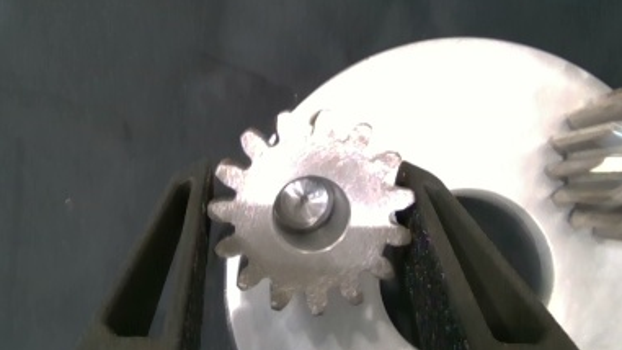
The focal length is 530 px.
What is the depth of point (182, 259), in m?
0.09
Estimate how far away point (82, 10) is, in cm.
15.9
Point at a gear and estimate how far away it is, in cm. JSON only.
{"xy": [314, 205], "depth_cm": 11.5}
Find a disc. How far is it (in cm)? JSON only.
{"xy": [462, 100], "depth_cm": 15.1}
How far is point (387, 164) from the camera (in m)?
0.11
